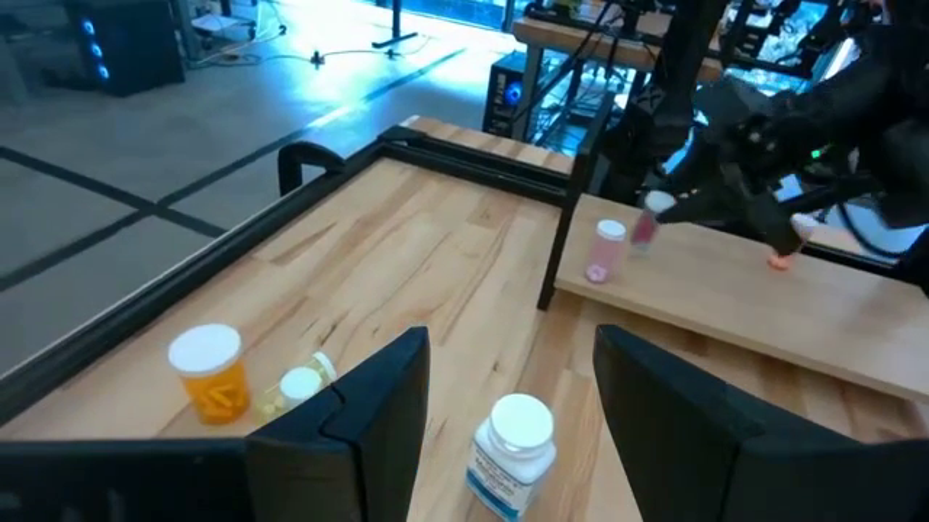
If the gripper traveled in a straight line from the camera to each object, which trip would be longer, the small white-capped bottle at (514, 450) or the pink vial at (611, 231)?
The pink vial.
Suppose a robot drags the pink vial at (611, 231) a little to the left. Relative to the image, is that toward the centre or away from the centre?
Toward the centre.
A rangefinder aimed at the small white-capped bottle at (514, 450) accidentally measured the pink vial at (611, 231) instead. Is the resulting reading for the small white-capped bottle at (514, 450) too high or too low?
Too high.
